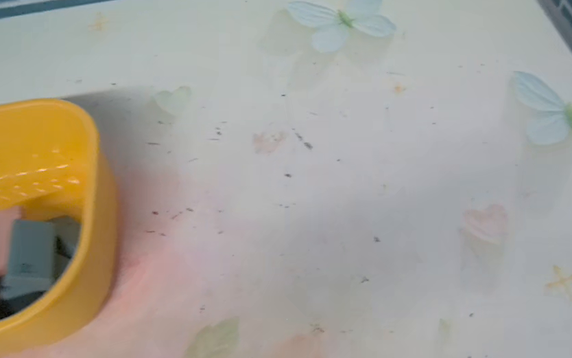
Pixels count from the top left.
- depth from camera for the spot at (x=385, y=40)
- Maybe 463 millimeters.
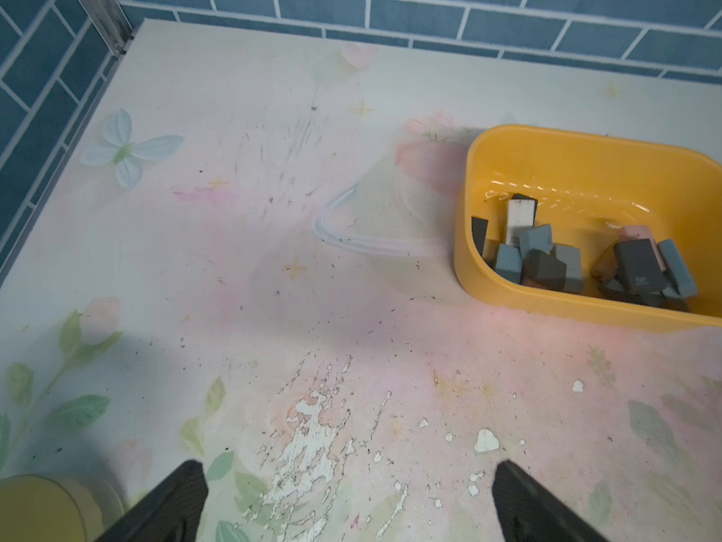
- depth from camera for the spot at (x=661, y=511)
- Maybe 245 millimeters.
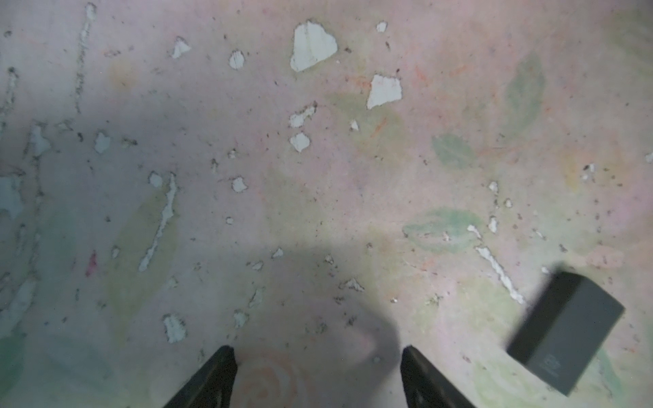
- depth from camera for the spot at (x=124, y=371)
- Maybe 93 millimeters.
